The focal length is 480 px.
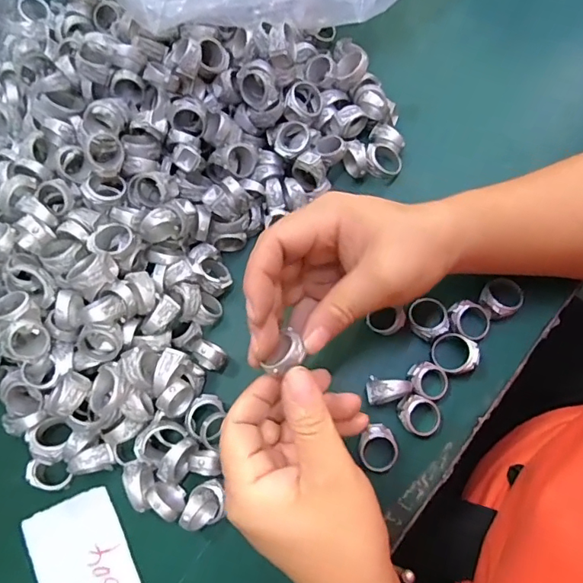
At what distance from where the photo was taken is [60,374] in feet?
0.978

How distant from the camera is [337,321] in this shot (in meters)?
0.249

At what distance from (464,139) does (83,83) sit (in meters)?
0.276

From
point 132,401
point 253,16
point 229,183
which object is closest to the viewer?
point 132,401

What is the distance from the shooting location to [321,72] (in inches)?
14.58

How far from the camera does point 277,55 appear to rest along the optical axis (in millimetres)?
343

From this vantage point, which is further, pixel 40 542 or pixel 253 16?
pixel 253 16

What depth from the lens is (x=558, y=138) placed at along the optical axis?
0.352 metres

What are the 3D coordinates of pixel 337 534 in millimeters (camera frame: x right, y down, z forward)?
(21, 108, 207)

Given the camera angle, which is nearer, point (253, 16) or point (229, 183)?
point (229, 183)

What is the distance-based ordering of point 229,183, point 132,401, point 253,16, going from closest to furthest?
point 132,401 < point 229,183 < point 253,16

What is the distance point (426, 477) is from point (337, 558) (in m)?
0.109

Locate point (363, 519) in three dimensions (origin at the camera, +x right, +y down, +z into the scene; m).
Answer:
(0.033, 0.103, 0.211)

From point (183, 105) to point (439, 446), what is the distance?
283mm

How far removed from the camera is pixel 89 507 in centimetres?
30.6

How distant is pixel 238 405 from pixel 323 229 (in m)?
0.097

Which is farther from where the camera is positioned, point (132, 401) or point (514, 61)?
point (514, 61)

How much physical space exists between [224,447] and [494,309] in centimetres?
19.6

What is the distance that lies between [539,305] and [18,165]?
0.359 meters

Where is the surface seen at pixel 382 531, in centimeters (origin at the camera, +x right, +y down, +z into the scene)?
(4.4, 11.5, 22.2)

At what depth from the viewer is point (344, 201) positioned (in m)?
0.251

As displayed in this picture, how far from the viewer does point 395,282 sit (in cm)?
24.4

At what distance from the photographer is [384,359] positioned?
0.327 m
